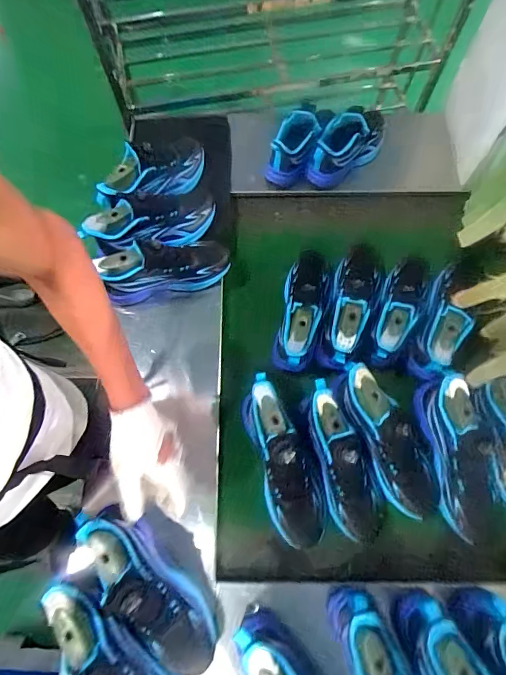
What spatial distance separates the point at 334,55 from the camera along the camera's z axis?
1.261 metres

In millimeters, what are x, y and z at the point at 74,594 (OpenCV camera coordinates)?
(-251, 362, 546)

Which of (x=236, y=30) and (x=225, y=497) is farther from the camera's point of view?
(x=236, y=30)

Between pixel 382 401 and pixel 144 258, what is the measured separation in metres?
0.484

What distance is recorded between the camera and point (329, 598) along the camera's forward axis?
2.032 ft

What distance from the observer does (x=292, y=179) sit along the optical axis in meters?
0.867

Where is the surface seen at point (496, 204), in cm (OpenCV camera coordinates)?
(47.1, -25.7, 75.2)

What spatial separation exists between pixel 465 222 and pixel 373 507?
60.8 centimetres

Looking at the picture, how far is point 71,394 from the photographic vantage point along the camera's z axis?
0.584 m

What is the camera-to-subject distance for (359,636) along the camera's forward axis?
518 mm

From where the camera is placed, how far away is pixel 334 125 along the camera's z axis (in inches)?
32.08

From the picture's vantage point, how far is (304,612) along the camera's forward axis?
0.619 m

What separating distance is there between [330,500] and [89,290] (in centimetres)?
50.8

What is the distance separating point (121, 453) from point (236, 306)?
1.395 ft

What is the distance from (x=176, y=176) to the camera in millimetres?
841

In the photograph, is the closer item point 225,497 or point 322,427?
point 322,427

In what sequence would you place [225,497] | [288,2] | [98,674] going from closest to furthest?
[98,674]
[225,497]
[288,2]

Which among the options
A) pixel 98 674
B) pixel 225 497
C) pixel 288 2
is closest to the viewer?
pixel 98 674

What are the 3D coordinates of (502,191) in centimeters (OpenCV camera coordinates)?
(47.8, -28.0, 74.5)

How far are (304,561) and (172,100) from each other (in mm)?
1321

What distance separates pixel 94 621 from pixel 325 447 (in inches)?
16.11

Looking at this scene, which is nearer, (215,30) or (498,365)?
(498,365)

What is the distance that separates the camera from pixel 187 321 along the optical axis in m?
0.797
